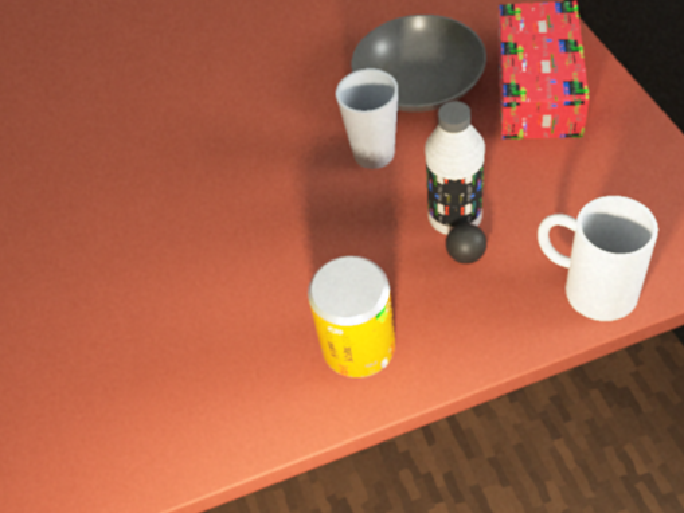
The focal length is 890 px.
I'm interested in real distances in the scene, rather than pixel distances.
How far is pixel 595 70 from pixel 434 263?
33.9 centimetres

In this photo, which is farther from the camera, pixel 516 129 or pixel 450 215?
pixel 516 129

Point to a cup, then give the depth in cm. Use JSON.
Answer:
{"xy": [372, 125], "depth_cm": 96.4}

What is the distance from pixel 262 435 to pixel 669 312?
1.354 ft

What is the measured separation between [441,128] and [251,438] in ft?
1.15

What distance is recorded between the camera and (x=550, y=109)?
995 mm

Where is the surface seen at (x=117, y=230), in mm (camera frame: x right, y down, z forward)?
(-261, -30, 1022)

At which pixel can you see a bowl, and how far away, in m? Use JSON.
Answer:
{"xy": [423, 59], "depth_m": 1.123}

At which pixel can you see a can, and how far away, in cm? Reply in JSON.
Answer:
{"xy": [352, 316], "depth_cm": 79.5}

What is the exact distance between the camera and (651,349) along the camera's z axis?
1.89m

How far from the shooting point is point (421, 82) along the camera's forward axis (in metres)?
1.10

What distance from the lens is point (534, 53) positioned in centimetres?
102.8

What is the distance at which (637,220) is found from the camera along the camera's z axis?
33.42 inches

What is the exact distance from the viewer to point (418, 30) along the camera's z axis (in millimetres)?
1121

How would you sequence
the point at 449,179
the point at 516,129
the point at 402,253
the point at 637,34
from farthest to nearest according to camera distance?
1. the point at 637,34
2. the point at 516,129
3. the point at 402,253
4. the point at 449,179

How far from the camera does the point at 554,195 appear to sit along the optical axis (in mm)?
986

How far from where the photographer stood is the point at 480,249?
0.92 metres

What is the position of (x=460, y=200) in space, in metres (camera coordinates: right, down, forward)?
(0.121, -0.057, 0.920)

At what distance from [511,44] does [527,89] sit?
7.4 centimetres

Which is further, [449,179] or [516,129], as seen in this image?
[516,129]

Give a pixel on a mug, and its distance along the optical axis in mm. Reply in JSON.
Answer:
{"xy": [600, 271], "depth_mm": 830}
